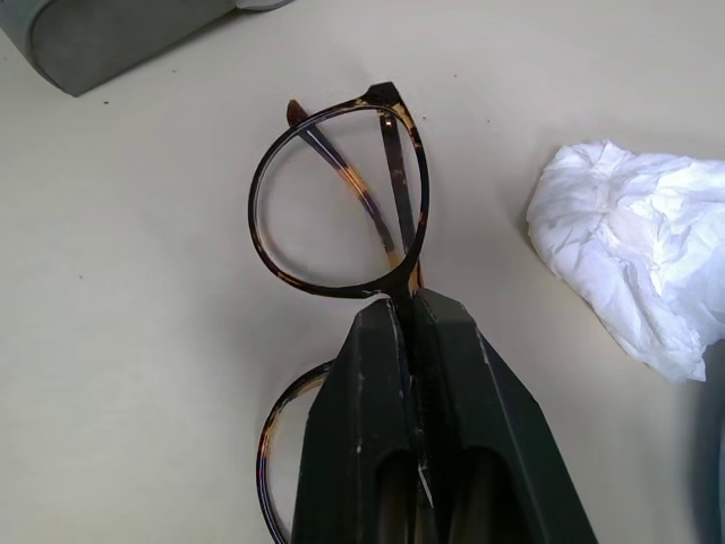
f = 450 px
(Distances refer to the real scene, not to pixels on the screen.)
> Next, the distance between the spot at pixel x=122, y=470 and the spot at pixel x=672, y=338.
6.1 inches.
> Estimate the distance from the camera to the spot at pixel x=275, y=159.
5.1 inches.
> Can you estimate how far the spot at pixel x=275, y=159 is from the spot at pixel x=306, y=222?
0.8 inches.
> How far is the spot at pixel x=30, y=270 from where the picture was taken?
4.4 inches.
> The spot at pixel x=122, y=470 vs the spot at pixel x=381, y=205, which is nearer the lens?
The spot at pixel x=122, y=470.
> From where this photo was taken, how far away is the spot at pixel x=672, y=338?
5.2 inches.
